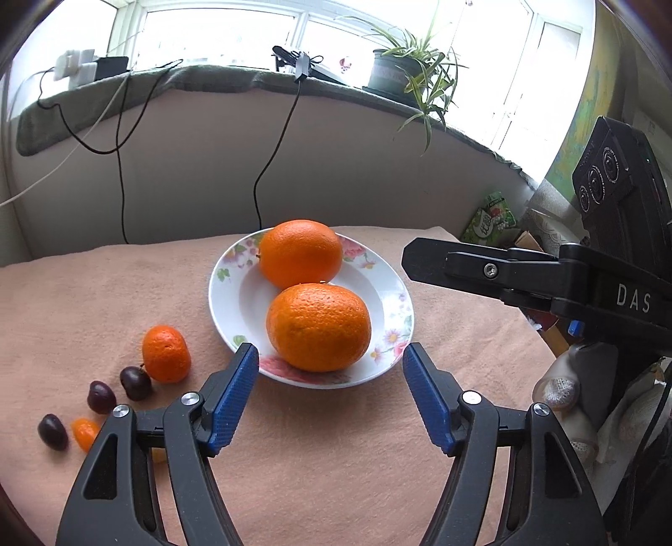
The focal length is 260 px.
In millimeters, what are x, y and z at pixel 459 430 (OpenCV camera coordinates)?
(40, 47, 63)

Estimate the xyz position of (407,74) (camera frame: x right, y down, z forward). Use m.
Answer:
(0.119, -0.319, 0.297)

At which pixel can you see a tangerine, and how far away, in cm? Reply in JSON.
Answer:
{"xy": [165, 354], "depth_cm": 13.6}

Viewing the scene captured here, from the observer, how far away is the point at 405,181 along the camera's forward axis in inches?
21.00

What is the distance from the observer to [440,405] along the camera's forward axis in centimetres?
7.2

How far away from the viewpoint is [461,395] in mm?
73

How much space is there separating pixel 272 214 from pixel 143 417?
42.4 centimetres

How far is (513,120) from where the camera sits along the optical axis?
1339 millimetres

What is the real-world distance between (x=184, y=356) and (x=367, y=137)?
0.445 metres

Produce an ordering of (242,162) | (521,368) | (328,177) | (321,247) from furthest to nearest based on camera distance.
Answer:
(328,177) > (242,162) > (521,368) > (321,247)

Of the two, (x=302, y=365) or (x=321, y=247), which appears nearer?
(x=302, y=365)

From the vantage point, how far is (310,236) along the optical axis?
0.693ft

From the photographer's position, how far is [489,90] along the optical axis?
3.905ft

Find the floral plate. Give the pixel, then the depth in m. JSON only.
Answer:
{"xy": [227, 294], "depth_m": 0.198}

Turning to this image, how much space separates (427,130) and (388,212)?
10.55 inches

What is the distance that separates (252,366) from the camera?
4.14 inches

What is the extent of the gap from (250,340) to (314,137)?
1.142 feet

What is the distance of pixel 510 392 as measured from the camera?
21.6 cm

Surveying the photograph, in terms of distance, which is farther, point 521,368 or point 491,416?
point 521,368
